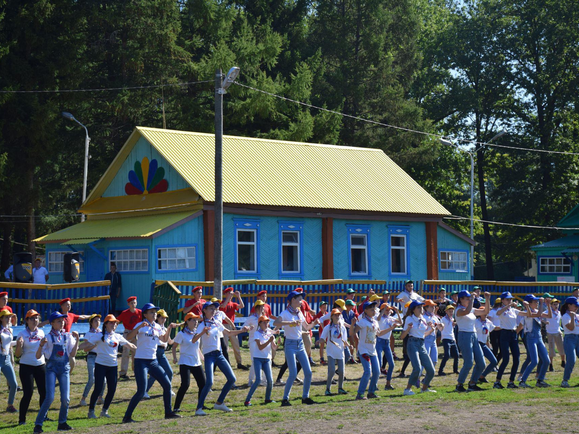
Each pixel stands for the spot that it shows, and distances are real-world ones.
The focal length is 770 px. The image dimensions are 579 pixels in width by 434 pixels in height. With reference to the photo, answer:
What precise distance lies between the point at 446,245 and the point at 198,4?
18.2 meters

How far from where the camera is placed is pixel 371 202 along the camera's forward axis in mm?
29469

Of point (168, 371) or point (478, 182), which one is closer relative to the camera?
point (168, 371)

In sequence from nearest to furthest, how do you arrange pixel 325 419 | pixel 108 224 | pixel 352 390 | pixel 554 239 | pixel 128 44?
pixel 325 419, pixel 352 390, pixel 108 224, pixel 128 44, pixel 554 239

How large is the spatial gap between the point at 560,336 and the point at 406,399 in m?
7.37

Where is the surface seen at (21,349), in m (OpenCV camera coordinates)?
(-4.14, 2.05, 11.74)

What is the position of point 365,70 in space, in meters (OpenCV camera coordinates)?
(4.70, -9.05, 47.41)

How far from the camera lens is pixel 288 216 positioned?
27.4 m

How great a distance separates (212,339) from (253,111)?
88.4 ft

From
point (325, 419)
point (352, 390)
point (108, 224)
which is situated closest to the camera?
point (325, 419)

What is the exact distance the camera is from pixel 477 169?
5388 cm

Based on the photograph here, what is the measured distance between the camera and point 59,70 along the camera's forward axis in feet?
112

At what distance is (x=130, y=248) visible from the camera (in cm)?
2533

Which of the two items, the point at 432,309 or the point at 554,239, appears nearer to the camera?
the point at 432,309

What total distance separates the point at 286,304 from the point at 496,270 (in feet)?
149

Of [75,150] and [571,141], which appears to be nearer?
[75,150]

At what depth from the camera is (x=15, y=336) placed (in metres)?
18.9

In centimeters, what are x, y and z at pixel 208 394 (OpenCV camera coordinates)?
(-158, 345, 1483)

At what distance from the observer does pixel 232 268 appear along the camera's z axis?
25.7 m

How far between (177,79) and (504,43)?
79.9 feet

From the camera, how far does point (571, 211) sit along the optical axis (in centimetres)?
4182

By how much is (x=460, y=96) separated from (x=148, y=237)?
3197 centimetres

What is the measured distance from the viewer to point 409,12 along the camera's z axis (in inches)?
1979
